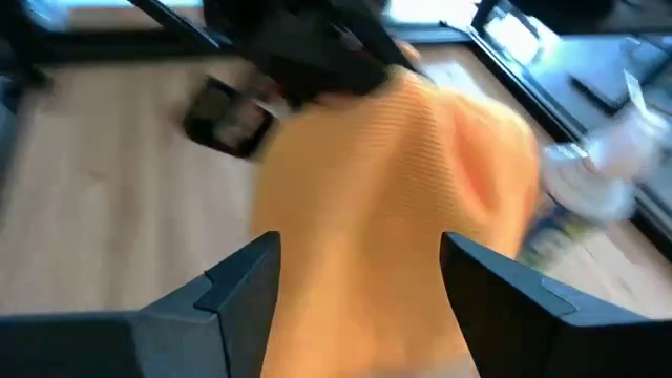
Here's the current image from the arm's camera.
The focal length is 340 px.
Do you know how far the fingertips are from the cloth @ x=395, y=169 (mm)? Number only. Answer: 47
